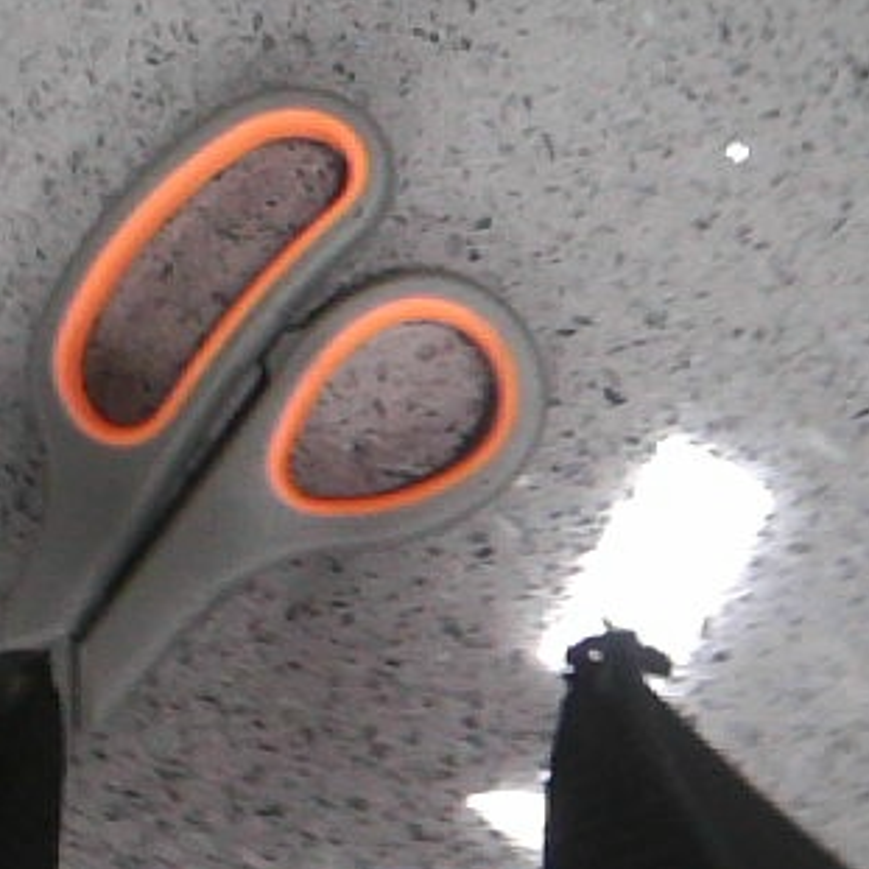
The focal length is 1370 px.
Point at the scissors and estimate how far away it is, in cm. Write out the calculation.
Position in the image: (177, 501)
Edges: (106, 212), (302, 551)
Size in the image = sqrt((302 - 106)^2 + (551 - 212)^2) = 392 px
Physical size ≈ 6.4 cm
Depth = focal length * physical size / size in the image = 1370 * 6.4 / 392 = 22.4 cm
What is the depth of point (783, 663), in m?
0.224
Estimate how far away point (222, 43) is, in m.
0.240
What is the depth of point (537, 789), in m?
0.223
